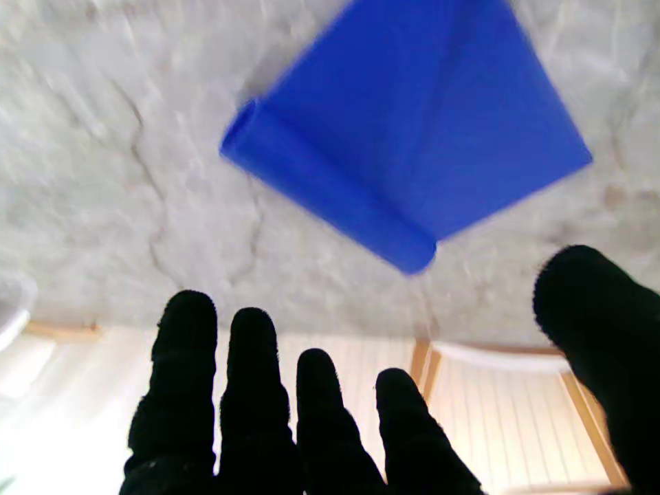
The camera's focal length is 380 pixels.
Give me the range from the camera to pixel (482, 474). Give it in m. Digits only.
0.273
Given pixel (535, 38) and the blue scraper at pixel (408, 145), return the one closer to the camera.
pixel (535, 38)
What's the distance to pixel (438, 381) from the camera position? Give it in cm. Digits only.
32.6
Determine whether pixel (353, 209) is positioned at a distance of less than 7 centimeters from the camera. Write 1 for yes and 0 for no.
0
